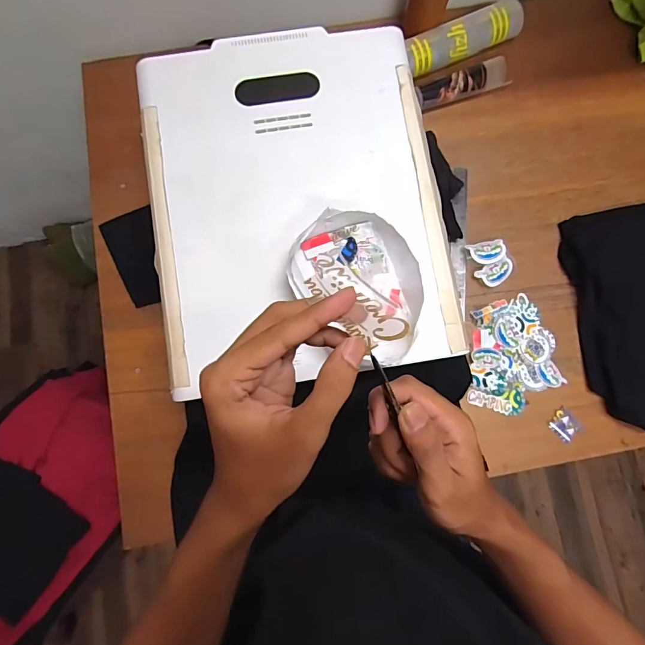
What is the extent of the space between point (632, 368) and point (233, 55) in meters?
0.784

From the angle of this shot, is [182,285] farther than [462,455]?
Yes

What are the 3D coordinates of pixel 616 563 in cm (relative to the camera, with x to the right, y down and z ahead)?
(103.9, 85.0, 142.6)

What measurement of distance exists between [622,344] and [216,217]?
66.7 centimetres

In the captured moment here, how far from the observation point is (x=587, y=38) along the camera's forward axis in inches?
31.32

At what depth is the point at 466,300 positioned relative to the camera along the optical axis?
2.370ft

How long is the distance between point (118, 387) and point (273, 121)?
499mm

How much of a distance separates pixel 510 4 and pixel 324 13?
24.13 inches

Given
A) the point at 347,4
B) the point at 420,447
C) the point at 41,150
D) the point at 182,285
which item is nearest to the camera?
the point at 420,447

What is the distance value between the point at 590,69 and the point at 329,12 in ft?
2.371

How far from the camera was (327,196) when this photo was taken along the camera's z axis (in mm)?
568

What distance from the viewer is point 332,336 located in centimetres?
25.0

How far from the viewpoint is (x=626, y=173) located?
0.755 meters

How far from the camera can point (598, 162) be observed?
75.0cm

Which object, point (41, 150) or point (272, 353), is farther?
point (41, 150)

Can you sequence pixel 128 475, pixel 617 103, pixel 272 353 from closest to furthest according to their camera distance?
pixel 272 353 < pixel 128 475 < pixel 617 103

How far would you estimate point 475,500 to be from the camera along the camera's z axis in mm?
274

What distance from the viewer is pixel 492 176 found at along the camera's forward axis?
0.751m

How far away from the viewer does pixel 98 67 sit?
79.1 cm

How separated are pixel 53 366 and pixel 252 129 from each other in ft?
4.197

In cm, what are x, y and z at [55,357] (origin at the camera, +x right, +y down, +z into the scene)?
(-95.5, 12.5, 144.4)

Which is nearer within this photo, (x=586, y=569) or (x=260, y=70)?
(x=260, y=70)

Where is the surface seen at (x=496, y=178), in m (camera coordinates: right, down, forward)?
(0.323, -0.267, 0.750)
